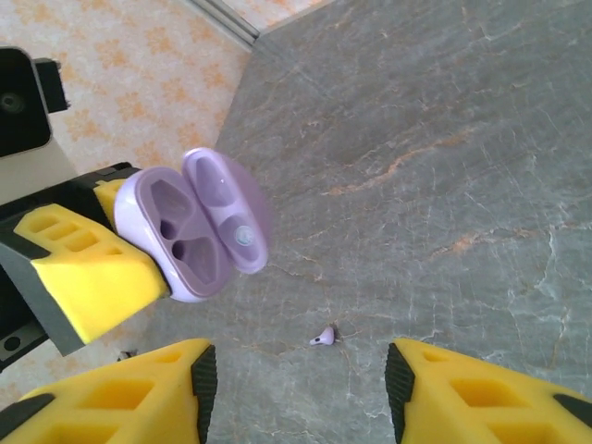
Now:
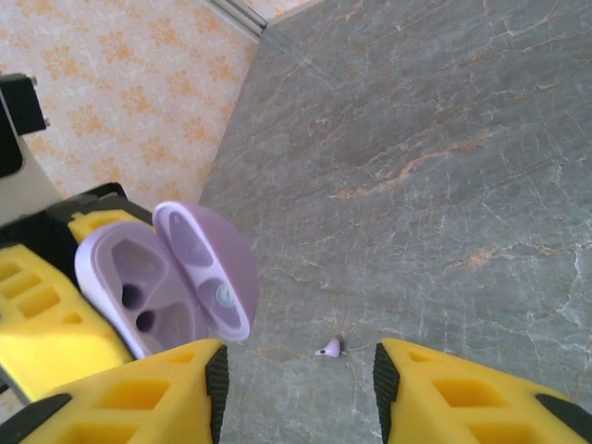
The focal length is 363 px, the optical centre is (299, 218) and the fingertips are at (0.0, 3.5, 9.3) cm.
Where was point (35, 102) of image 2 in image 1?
[59, 84]
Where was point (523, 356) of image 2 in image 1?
[505, 330]
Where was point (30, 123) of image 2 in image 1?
[51, 104]
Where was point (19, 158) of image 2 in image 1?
[47, 132]
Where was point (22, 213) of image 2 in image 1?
[47, 185]
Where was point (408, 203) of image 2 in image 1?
[397, 196]
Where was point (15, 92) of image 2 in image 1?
[42, 74]
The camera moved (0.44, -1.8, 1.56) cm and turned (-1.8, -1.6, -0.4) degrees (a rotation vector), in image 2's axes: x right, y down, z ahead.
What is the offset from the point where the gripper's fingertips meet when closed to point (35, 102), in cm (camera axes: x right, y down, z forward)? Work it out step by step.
Same point in image 1: (59, 84)
Lens distortion: small
Without the rotation = (59, 84) rotated by (1.8, 1.6, 0.4) degrees = (71, 72)
Parallax in x = 71 - 35 = 36 px
Pixels from centre = 71 - 299 = -228 px
Depth = (focal length * move right - pixels from centre * move ahead) / parallax = (363 * 0.44 - (-228) * 1.56) / 36 = (159.72 - (-355.68)) / 36 = 515.4 / 36 = 14.3 cm
Right of the camera ~ -10.6 cm
Down from the camera ~ -4.7 cm
From the fingertips = (right, down, depth) - fingertips = (-10.6, -4.7, 14.3) - (0.0, 3.5, 9.3) = (-10.6, -8.2, 5.0) cm
Would the fingertips close on that exact spot? no
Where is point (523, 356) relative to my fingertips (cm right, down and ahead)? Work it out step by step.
Same point in image 1: (505, 330)
Lens distortion: small
Without the rotation = (505, 330) rotated by (1.8, 1.6, 0.4) degrees = (516, 321)
Parallax in y = 321 - 356 = -35 px
Pixels from centre = 321 - 218 = 103 px
Depth = (focal length * move down - pixels from centre * move ahead) / parallax = (363 * (-1.8) - 103 * 1.56) / (-35) = (-653.4 - 160.68) / (-35) = -814.08 / (-35) = 23.3 cm
Right of the camera ~ 14.5 cm
Down from the camera ~ 9.0 cm
From the fingertips = (right, down, depth) - fingertips = (14.5, 9.0, 23.3) - (0.0, 3.5, 9.3) = (14.5, 5.5, 14.0) cm
Would the fingertips close on that exact spot? no
